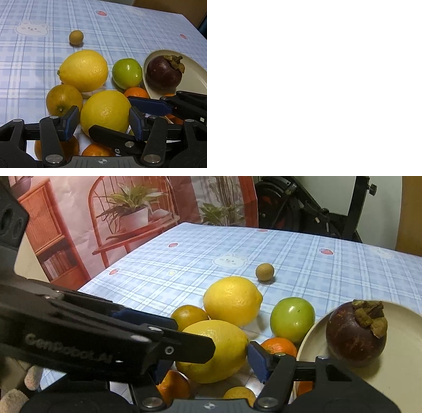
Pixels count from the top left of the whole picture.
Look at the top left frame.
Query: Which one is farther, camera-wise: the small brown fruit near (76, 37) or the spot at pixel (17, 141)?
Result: The small brown fruit near (76, 37)
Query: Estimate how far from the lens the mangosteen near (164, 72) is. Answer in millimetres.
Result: 231 mm
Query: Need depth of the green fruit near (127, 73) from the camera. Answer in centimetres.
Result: 22.6 cm
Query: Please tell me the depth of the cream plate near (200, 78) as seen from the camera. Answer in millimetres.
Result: 314 mm
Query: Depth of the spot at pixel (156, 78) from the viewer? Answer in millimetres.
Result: 238 mm
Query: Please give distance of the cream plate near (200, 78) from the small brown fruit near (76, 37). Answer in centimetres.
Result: 26.7 cm
